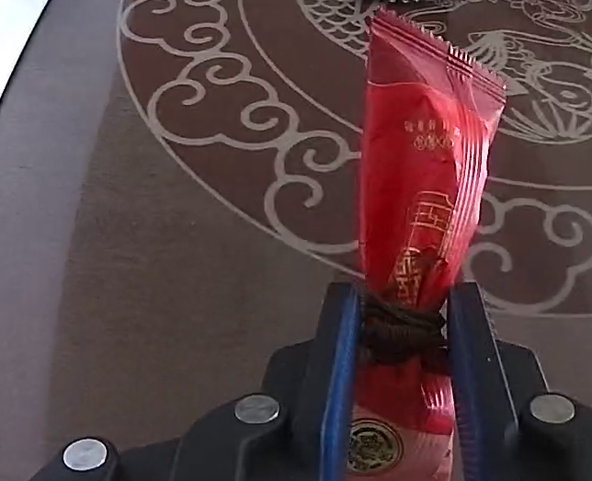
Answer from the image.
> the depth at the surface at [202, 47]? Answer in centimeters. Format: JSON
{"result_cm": 22.0}
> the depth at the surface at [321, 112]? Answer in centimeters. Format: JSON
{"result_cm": 20.2}
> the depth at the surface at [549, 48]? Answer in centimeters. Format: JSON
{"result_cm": 22.6}
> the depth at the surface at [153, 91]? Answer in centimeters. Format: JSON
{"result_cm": 20.6}
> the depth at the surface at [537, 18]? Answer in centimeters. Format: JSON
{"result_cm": 23.8}
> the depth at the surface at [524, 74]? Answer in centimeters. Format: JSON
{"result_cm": 21.7}
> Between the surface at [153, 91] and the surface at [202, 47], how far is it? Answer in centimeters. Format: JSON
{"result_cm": 3.0}
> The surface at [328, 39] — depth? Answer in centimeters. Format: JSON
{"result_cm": 22.3}
